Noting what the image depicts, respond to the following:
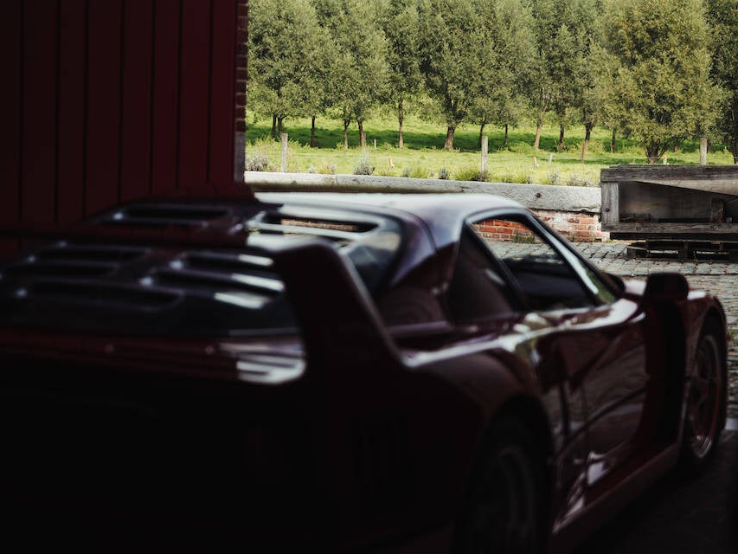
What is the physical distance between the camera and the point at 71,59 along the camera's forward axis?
6043mm

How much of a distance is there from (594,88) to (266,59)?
1712cm

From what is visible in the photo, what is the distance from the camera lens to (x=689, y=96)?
43.5 meters

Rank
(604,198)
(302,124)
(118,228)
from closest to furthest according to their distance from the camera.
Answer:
1. (118,228)
2. (604,198)
3. (302,124)

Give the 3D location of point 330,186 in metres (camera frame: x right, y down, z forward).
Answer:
(-0.14, -0.33, 3.90)

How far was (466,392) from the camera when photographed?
8.77 ft

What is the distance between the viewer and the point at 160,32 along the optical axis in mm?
6683

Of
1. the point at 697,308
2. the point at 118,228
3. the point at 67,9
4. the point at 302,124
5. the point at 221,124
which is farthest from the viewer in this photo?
the point at 302,124

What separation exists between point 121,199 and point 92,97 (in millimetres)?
625

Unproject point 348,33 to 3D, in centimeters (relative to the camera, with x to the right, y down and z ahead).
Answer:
(-113, -1328, 5802)

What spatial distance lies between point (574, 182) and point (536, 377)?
943 inches

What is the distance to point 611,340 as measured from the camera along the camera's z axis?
3831mm

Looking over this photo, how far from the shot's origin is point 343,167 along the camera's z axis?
158ft

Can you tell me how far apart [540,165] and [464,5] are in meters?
10.5

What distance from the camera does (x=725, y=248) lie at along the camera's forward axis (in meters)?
16.8

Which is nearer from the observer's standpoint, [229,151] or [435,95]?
[229,151]

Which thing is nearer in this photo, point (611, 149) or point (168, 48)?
point (168, 48)

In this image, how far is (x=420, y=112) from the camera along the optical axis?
55.2 metres

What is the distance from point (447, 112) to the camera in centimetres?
5313

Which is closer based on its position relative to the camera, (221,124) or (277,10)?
(221,124)

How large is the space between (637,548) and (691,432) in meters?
1.03

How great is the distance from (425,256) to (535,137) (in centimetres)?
6094

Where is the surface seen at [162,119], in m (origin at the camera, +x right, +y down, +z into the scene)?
(-1.31, -0.99, 6.72)
